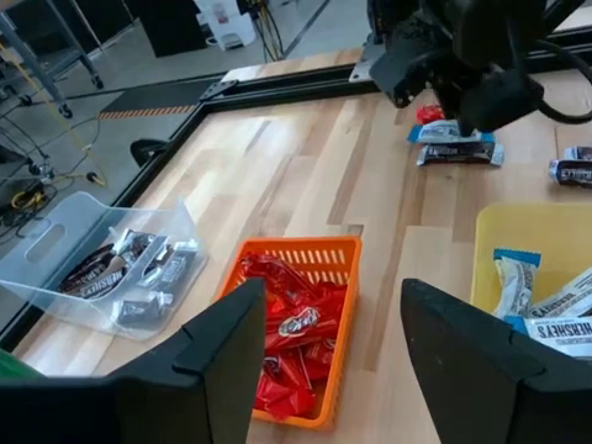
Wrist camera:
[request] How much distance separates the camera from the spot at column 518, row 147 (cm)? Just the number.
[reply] 43.3
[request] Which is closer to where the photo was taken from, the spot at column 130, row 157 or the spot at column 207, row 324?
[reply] spot at column 207, row 324
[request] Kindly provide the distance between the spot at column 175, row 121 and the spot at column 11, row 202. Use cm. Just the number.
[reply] 131.9
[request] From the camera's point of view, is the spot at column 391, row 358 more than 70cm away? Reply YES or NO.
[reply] NO
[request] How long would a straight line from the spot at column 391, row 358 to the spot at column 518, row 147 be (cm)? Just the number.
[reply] 28.2
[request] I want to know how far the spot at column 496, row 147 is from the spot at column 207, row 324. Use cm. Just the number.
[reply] 43.7
